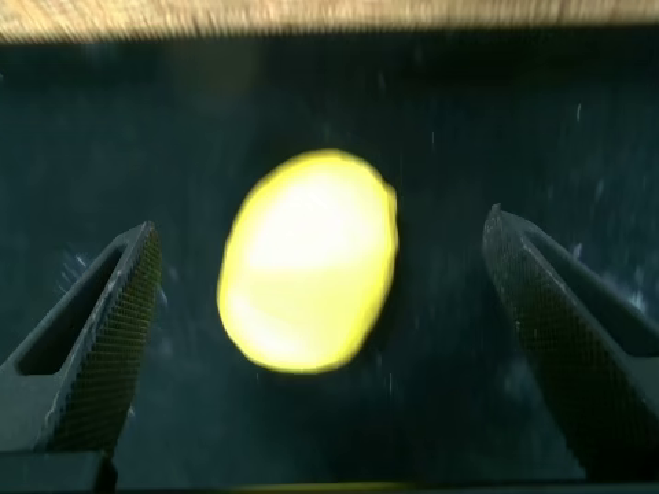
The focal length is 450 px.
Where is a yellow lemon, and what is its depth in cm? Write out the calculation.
Location: (308, 269)
Endpoints: (230, 234), (389, 287)
Apparent size = √((389 − 230)² + (287 − 234)²) = 168 px
Physical size ≈ 5.5 cm
Distance = focal length × physical size ÷ apparent size = 450 × 5.5 ÷ 168 = 14.7 cm
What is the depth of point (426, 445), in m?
0.194
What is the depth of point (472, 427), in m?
0.192
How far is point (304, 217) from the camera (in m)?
0.141
